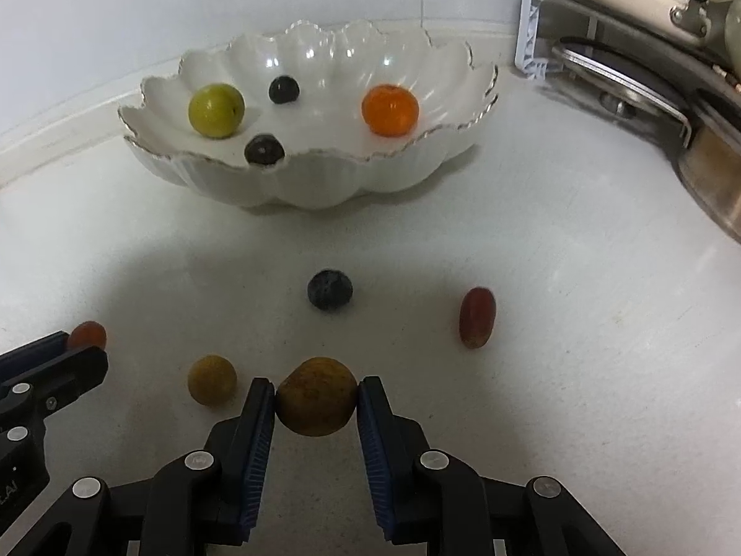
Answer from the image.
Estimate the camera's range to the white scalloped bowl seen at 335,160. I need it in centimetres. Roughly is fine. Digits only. 17
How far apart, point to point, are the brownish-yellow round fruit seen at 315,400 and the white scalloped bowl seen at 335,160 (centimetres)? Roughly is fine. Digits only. 11
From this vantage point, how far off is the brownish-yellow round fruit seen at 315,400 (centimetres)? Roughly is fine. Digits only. 11
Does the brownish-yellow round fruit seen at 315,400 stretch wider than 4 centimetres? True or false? False.
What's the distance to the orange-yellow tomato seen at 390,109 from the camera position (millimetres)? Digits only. 261
